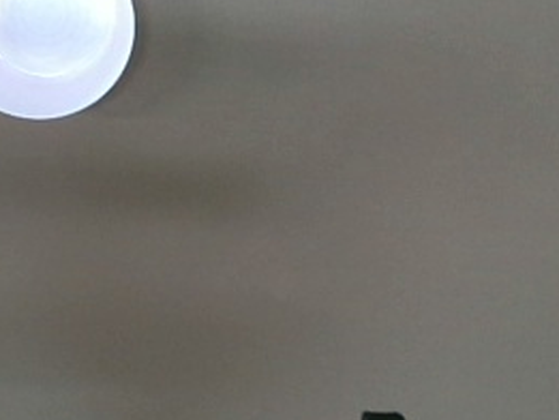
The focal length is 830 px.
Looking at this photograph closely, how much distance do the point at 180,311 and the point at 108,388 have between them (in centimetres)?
8.6

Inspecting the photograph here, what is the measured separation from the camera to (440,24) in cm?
56.8

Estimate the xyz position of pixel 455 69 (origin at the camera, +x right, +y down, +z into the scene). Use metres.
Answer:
(0.119, -0.097, 0.582)

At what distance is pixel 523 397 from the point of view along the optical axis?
700 millimetres

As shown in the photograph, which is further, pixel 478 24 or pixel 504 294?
pixel 504 294

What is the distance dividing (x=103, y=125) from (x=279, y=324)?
0.203 m

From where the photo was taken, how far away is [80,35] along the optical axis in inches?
20.88

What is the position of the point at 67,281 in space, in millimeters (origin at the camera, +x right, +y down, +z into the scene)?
(-156, 53, 604)

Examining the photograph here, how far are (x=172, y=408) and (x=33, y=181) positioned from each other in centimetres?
21.3

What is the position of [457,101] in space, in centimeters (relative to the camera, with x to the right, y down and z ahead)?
(12.2, -7.6, 59.2)

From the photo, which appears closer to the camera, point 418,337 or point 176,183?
point 176,183

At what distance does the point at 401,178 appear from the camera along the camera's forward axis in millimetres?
609

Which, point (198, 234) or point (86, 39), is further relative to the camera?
point (198, 234)

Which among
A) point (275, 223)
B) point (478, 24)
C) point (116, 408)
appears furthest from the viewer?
point (116, 408)

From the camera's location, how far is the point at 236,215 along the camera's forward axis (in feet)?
1.975

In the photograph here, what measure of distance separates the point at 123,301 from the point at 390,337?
205 millimetres

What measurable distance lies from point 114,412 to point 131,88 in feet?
0.851

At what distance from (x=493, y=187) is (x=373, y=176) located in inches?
3.48

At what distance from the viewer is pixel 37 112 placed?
1.716ft

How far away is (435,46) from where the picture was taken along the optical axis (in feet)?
1.882

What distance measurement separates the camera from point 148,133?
56.8cm

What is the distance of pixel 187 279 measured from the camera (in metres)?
0.617

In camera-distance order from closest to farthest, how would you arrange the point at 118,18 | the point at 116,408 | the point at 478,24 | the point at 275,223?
the point at 118,18
the point at 478,24
the point at 275,223
the point at 116,408
